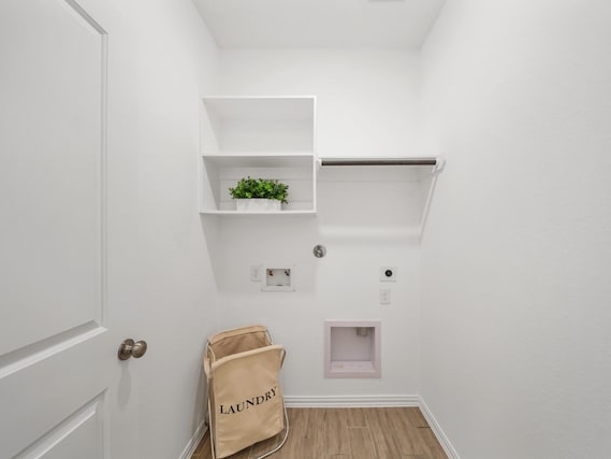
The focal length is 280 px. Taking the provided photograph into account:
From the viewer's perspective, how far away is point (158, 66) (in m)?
1.28

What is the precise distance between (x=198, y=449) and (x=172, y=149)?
1676mm

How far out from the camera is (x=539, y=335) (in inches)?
33.0

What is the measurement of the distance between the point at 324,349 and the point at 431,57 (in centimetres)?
211

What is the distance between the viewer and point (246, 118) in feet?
6.49

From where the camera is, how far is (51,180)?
2.31ft

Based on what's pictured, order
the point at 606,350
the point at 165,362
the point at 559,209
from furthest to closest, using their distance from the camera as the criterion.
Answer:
the point at 165,362 → the point at 559,209 → the point at 606,350

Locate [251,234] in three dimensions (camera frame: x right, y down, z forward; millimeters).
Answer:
(-381, 40, 2020)

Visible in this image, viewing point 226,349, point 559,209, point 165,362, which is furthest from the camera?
point 226,349

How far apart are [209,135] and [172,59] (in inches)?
18.8

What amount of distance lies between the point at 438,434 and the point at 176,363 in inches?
61.1

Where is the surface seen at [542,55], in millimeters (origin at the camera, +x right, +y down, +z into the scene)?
(740, -540, 819)

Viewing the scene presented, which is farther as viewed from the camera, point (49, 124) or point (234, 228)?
point (234, 228)

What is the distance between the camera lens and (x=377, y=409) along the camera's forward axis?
1928 millimetres

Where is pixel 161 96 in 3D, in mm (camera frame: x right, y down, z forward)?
(-657, -613, 1306)

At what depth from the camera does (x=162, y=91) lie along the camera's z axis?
132cm

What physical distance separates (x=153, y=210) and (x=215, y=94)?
1090mm

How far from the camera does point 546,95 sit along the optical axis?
2.65 feet

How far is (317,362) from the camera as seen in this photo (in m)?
2.00

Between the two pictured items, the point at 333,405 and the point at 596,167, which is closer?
the point at 596,167

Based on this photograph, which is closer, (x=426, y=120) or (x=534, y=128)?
(x=534, y=128)

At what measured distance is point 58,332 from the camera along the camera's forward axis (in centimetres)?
72

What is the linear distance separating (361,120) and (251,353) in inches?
66.4
